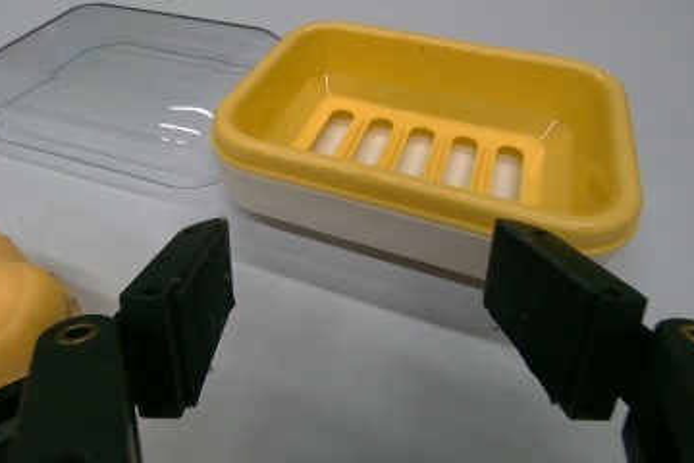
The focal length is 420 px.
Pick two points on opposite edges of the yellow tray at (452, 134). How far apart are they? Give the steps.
Actual size ≈ 12.7 cm
Edges: (225, 99), (634, 166)
Size in pixels = √((634 - 225)² + (166 - 99)²) = 414 px
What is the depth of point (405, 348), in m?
0.123
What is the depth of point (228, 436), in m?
0.108
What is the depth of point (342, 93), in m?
0.185
